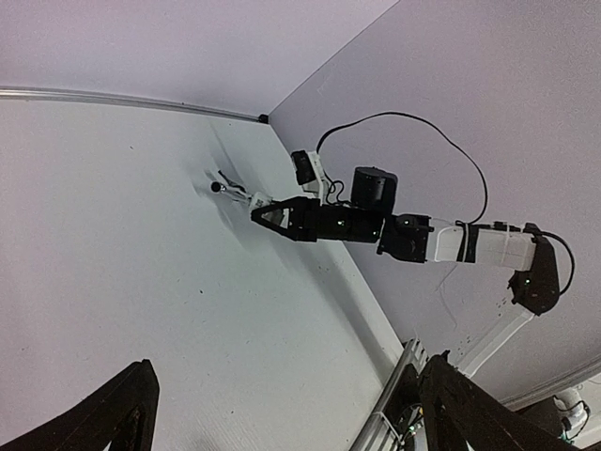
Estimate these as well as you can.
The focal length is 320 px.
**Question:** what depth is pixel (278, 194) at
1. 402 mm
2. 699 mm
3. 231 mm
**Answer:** 2. 699 mm

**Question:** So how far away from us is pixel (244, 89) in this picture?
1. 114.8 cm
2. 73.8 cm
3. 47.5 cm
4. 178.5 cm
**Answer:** 2. 73.8 cm

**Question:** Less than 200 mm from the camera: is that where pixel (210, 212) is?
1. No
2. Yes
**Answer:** 1. No

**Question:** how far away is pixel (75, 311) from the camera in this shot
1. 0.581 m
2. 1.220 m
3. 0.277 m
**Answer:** 3. 0.277 m

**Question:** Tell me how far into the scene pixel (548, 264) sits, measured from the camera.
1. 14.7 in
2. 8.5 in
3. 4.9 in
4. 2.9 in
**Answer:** 1. 14.7 in

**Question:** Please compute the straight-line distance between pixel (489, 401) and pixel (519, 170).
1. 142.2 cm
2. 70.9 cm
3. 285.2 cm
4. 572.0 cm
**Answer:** 2. 70.9 cm

